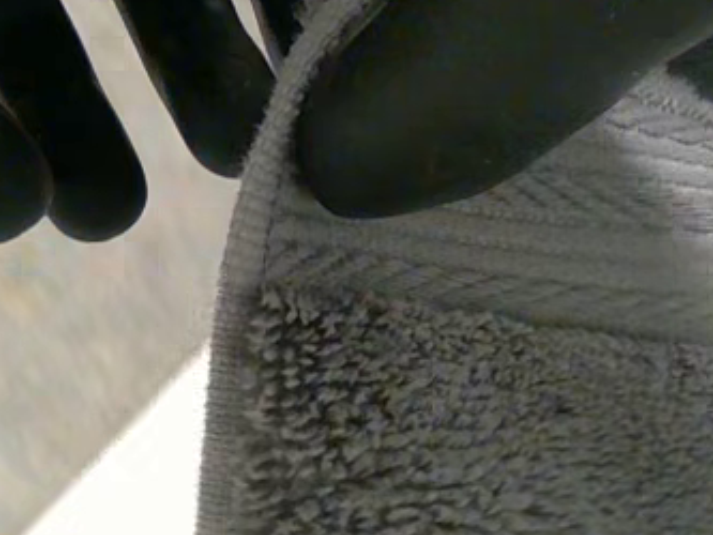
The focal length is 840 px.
For my depth test, please say which of the spot at (129, 533) and the spot at (206, 298) is the farther object.
the spot at (206, 298)

At what distance from the camera does the spot at (195, 298) appear? No need to be exact.
roughly 707 millimetres

Taking depth into account, what's the distance between the spot at (195, 298) and the spot at (206, 298)? No need to be exact.
roughly 11 millimetres

From this vantage point, how far off is the spot at (208, 197)? No need to be exact.
roughly 688 millimetres

Depth estimate for the spot at (105, 274), please. No need to be exact.
roughly 663 millimetres

